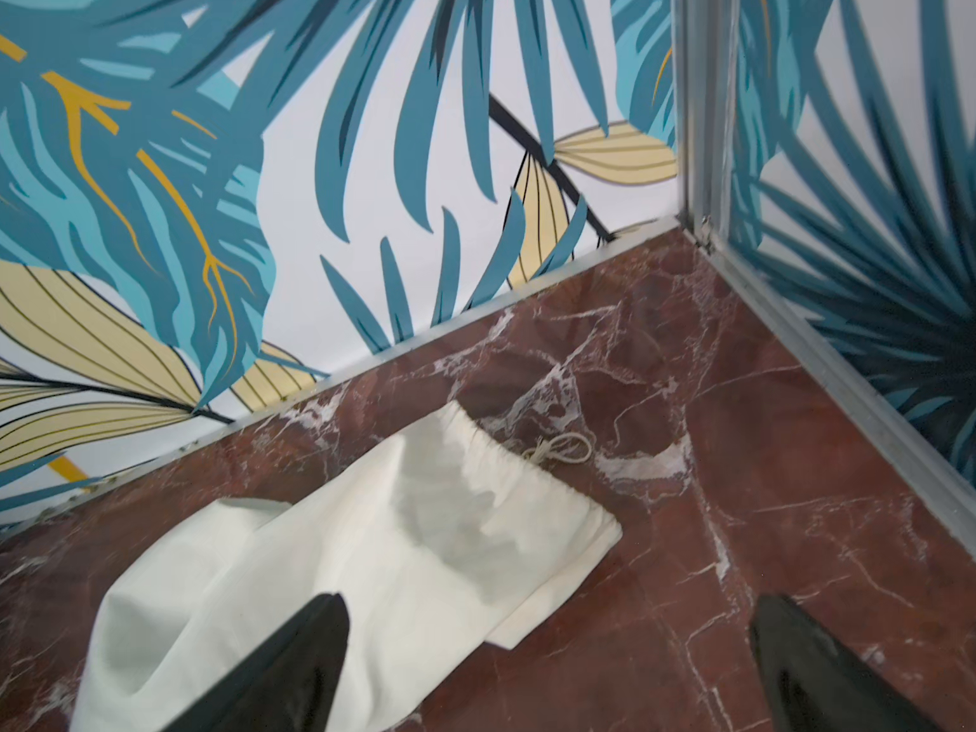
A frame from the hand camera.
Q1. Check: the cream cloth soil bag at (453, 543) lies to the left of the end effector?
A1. Yes.

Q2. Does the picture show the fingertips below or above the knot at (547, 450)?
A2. Below.

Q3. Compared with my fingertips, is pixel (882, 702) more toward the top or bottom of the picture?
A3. Bottom.

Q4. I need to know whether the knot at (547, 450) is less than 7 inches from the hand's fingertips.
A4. No.

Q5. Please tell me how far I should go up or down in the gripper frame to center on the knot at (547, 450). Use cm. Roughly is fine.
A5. Down by 10 centimetres.

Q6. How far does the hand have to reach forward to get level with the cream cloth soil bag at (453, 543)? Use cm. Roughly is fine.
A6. 10 centimetres.

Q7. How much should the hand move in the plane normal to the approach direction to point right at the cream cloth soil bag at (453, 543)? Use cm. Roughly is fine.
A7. Left by 5 centimetres, down by 8 centimetres.

